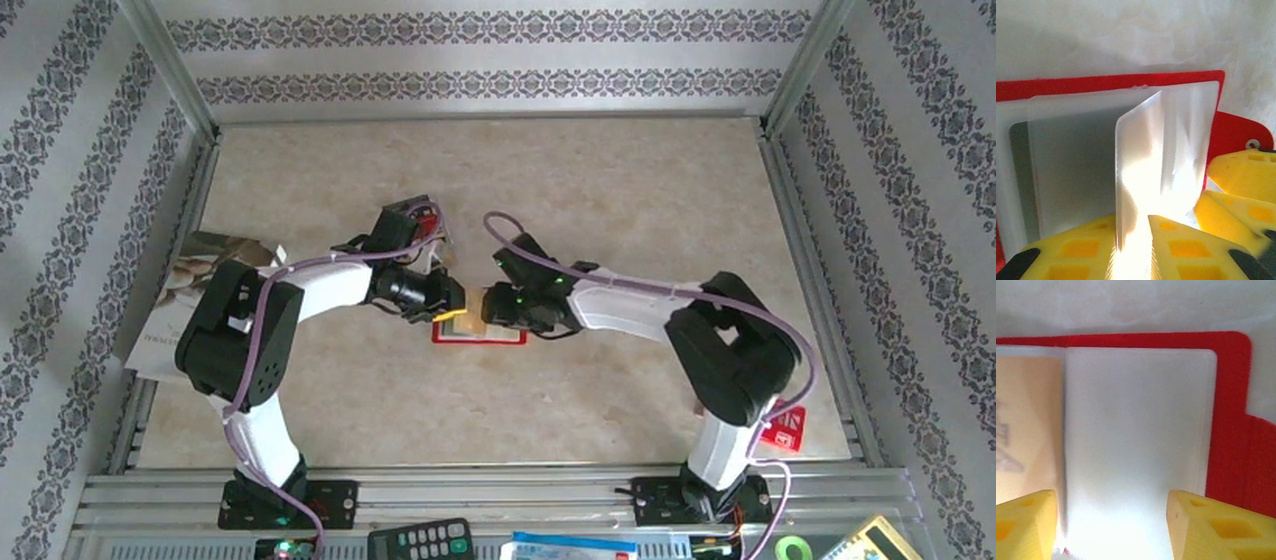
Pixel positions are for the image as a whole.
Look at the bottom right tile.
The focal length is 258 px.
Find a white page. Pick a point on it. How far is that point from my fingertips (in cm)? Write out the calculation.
Where the fingertips would meet: pixel (1113, 502), depth ≈ 9.3 cm
White page: pixel (1137, 442), depth ≈ 10.3 cm
Forward = object depth − fingertip depth = 10.3 − 9.3 = 1.0 cm
Right of the fingertips ≈ 1.0 cm
Down from the fingertips ≈ -2.1 cm
Straight-line distance = √(forward² + right² + down²) = √(1.0² + 1.0² + (-2.1)²) = 2.5 cm
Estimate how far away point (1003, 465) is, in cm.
11.7
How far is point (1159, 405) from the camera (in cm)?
9.9
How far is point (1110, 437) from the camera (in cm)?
10.6
